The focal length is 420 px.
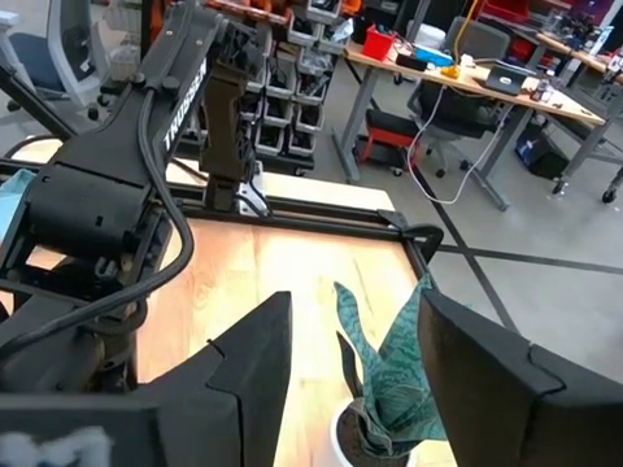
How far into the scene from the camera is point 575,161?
11.290 ft

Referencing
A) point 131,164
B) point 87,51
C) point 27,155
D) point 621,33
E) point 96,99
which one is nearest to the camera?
point 131,164

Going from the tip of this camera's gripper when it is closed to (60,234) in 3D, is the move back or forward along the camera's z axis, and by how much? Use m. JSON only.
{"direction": "forward", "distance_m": 0.128}

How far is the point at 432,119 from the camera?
9.659 feet

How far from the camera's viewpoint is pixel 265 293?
648mm

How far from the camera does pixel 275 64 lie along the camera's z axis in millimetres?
2323

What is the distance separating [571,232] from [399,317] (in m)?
3.275

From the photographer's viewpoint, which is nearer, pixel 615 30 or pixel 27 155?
pixel 27 155

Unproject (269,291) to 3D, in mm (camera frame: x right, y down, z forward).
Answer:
(-66, 90, 655)

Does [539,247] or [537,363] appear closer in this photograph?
[537,363]

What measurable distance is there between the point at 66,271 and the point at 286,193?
0.640 meters

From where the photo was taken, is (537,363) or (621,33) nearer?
(537,363)

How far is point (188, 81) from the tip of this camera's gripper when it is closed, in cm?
26.8

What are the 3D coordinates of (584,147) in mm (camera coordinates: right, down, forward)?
(2217, -701, 3362)

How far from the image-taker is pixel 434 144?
346.0cm

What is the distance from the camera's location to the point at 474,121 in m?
3.041

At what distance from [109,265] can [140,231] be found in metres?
0.026

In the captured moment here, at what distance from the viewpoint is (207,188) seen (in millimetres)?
734

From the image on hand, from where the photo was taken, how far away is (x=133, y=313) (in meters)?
0.280

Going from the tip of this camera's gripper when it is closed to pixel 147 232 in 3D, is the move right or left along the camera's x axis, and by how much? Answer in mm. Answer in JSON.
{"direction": "left", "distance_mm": 111}

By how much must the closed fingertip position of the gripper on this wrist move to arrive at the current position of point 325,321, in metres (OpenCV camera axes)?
(0.010, 0.114, 0.529)

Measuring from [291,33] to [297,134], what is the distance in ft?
2.058

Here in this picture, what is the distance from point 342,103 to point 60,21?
2.455 meters

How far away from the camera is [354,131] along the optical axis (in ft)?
9.394

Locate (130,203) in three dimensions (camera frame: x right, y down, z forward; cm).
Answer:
(-10.5, -1.8, 24.3)

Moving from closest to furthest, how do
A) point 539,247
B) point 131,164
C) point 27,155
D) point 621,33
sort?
point 131,164 < point 27,155 < point 539,247 < point 621,33

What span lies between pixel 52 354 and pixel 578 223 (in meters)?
3.774
